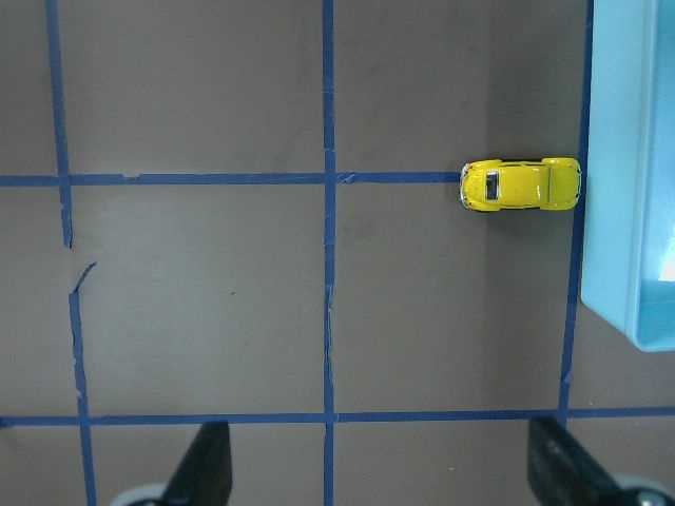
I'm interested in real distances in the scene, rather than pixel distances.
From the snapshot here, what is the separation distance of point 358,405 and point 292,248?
0.173 metres

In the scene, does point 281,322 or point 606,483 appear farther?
point 281,322

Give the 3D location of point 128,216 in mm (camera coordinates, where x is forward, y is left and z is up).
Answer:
(461, 199, 34)

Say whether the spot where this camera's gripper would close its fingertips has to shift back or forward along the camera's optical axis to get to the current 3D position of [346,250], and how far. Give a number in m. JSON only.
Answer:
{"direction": "forward", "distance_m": 0.310}

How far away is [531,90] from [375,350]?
0.286 m

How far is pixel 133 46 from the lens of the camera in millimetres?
436

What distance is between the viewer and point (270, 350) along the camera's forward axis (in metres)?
0.485

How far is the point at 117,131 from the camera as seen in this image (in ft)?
1.468

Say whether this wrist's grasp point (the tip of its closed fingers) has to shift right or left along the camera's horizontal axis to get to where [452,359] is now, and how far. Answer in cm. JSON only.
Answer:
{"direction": "right", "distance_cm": 10.1}

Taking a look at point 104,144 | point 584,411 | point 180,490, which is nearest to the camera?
point 180,490

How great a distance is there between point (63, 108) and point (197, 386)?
0.290 m

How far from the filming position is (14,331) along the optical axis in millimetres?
477

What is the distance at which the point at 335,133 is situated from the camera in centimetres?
45.2

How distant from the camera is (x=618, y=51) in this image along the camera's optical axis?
0.395m

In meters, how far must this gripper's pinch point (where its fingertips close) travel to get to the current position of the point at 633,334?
0.312

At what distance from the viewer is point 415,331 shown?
0.485 metres

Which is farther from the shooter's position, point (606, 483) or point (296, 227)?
point (296, 227)

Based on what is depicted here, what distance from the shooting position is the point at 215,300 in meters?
0.476

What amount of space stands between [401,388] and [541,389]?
14.3 cm

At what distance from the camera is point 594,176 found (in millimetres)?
444

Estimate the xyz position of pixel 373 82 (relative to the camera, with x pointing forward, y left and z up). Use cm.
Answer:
(44.5, -3.1, 15.5)

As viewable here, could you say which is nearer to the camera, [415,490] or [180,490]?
[180,490]

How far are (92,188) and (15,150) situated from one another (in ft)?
0.251

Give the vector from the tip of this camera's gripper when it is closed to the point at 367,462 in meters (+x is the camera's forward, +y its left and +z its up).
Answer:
(0.347, -0.017, -0.159)

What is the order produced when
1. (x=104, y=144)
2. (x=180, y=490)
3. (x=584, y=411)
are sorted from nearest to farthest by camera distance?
(x=180, y=490) → (x=104, y=144) → (x=584, y=411)

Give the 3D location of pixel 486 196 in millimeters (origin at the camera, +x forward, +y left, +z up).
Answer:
(436, -131, 50)

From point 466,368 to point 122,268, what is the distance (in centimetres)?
35.0
